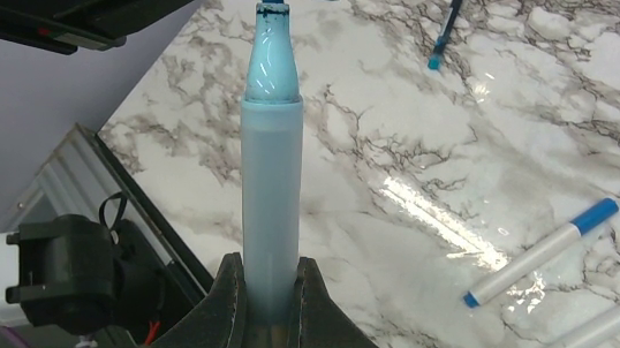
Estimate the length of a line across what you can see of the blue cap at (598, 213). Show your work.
True size ≈ 3.0 cm
Edge pixels: (577, 227), (615, 202)
Apparent size = √((615 - 577)² + (227 - 202)²) = 45 px
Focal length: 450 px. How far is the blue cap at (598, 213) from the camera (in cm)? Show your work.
Distance from the camera = focal length × true size / apparent size = 450 × 3.0 / 45 = 30.0 cm
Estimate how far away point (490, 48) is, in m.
0.393
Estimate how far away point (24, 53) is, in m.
0.527
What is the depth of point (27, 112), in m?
0.570
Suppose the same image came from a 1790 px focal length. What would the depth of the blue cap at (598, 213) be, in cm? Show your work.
Distance from the camera = focal length × true size / apparent size = 1790 × 3.0 / 45 = 119.3 cm
